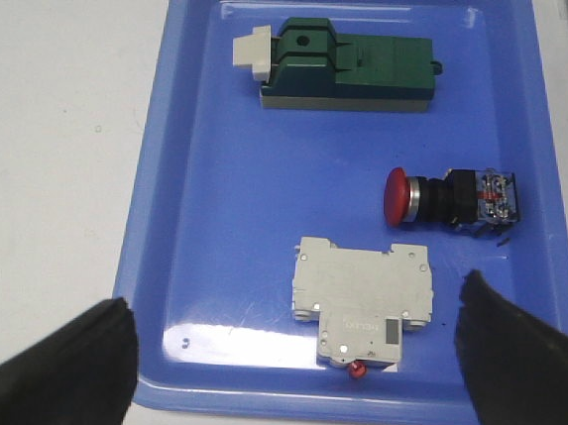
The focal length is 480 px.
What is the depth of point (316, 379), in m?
0.280
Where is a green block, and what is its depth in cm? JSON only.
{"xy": [345, 67], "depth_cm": 33.0}
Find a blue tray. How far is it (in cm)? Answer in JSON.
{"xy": [227, 168], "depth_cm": 33.8}
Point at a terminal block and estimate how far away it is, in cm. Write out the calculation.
Location: (364, 298)
Edges: (292, 299), (431, 310)
Size in the image = sqrt((431 - 292)^2 + (310 - 299)^2) = 139 px
Physical size ≈ 7.6 cm
Distance from the camera = focal length * physical size / size in the image = 480 * 7.6 / 139 = 26.2 cm
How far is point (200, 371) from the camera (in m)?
0.284
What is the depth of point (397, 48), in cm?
33.8
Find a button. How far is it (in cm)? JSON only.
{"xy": [453, 196], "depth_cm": 29.7}
